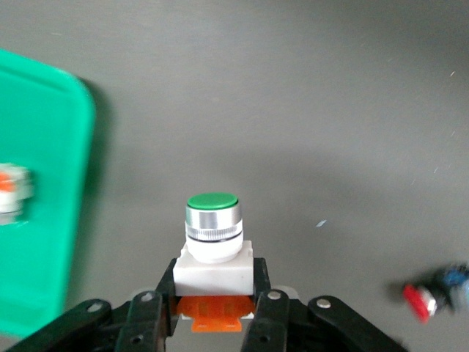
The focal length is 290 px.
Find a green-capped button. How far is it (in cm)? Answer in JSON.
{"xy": [215, 201], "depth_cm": 14.1}
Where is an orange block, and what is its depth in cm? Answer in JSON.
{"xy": [214, 313], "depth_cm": 13.6}
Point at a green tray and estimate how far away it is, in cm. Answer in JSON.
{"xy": [46, 105], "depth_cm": 29.4}
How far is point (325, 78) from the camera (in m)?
0.276
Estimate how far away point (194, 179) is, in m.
0.312
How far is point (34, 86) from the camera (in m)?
0.289
